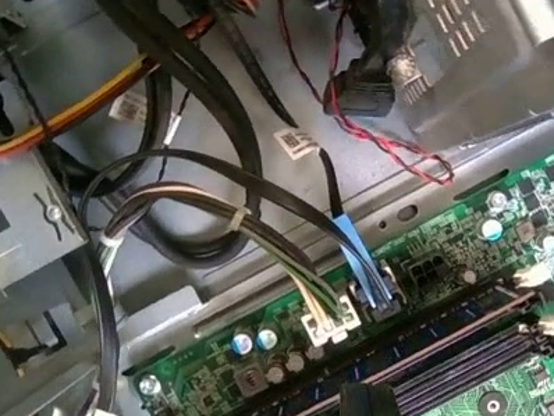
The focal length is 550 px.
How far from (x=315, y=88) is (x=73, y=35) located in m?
0.10

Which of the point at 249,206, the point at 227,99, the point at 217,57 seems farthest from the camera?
the point at 217,57

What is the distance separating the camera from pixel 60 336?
233mm

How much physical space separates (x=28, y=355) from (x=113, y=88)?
10.6 cm

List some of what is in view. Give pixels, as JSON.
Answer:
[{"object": "cables", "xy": [301, 253]}]

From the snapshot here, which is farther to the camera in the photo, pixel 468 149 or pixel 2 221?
pixel 468 149

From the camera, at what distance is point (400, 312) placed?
8.44 inches

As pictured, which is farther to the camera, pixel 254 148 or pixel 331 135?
pixel 331 135

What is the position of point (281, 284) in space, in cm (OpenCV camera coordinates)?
(0.2, 3.2, 22.8)

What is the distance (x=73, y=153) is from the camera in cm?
23.7

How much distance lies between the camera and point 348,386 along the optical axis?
152 millimetres

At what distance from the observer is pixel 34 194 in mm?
182

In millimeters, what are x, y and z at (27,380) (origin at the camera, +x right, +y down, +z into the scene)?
(-75, 52, 170)

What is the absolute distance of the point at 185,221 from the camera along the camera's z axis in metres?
0.24

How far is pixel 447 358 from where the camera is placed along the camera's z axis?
21.1 centimetres

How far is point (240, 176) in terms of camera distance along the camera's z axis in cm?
18.4

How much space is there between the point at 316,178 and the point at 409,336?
0.07 m

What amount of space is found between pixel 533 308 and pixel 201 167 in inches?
5.61
